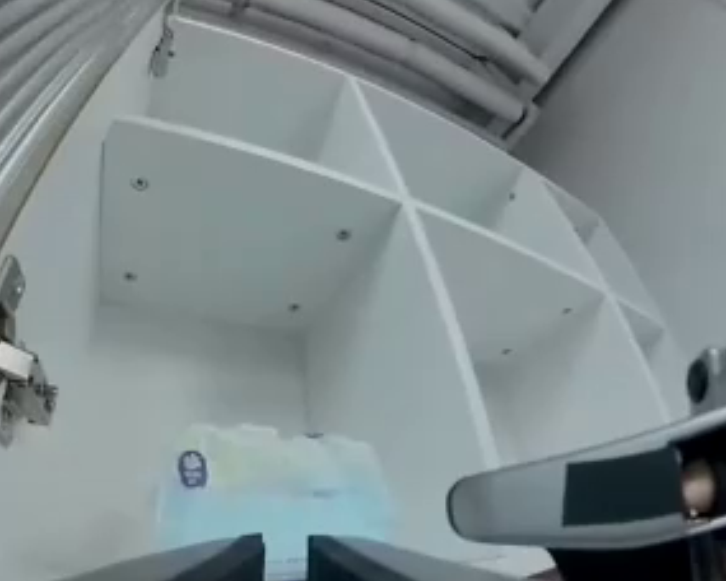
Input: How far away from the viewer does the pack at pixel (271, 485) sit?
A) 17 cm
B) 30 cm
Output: A)
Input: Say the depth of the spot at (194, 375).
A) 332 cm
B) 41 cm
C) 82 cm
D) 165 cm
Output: B)
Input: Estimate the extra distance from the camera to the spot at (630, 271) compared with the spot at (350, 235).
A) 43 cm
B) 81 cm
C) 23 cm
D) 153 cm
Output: A)
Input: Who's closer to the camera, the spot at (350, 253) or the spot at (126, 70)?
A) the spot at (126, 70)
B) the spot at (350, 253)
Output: A)
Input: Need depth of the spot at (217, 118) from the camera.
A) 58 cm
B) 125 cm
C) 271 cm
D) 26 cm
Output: A)
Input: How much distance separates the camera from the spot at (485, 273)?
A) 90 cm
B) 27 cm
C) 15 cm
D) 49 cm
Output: D)
